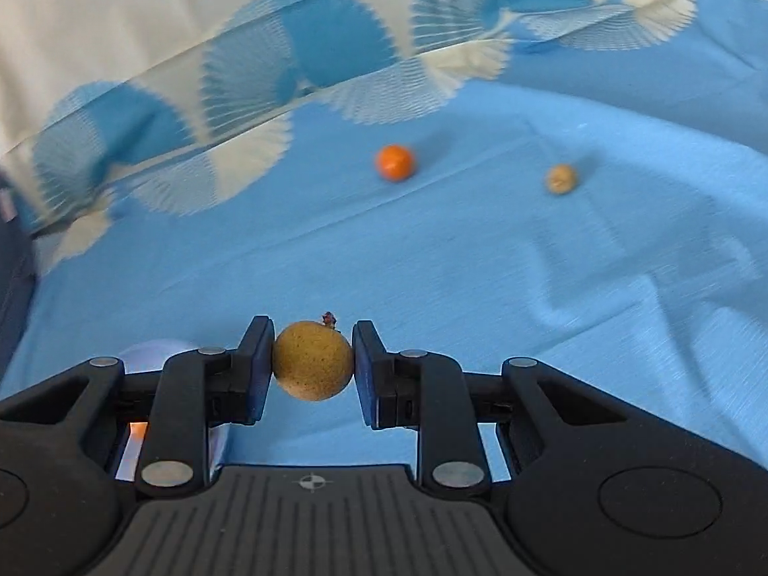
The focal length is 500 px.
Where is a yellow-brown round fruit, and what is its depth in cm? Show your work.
Position in the image: (314, 360)
Endpoints: (302, 321), (326, 399)
Apparent size = √((326 - 302)² + (399 - 321)²) = 82 px
Actual size ≈ 2.2 cm
Depth = focal length · actual size / apparent size = 500 · 2.2 / 82 = 13.4 cm
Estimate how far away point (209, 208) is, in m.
0.589
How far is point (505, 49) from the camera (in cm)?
54.8
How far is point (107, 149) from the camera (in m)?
0.655
